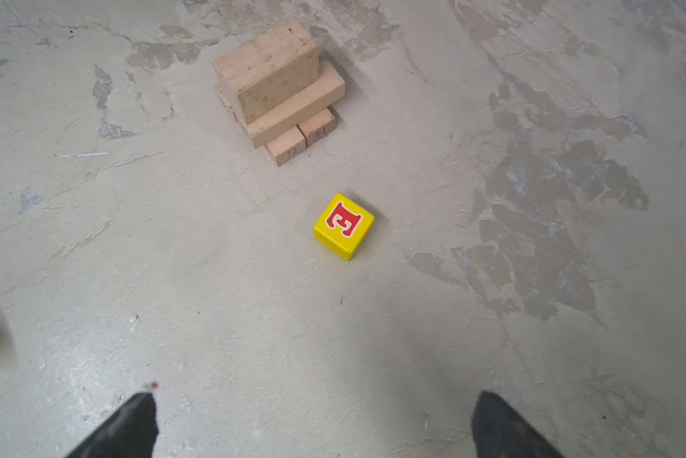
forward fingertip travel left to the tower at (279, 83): 0.18 m
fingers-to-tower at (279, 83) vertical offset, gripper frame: 0.05 m up
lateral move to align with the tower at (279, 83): 0.02 m to the left
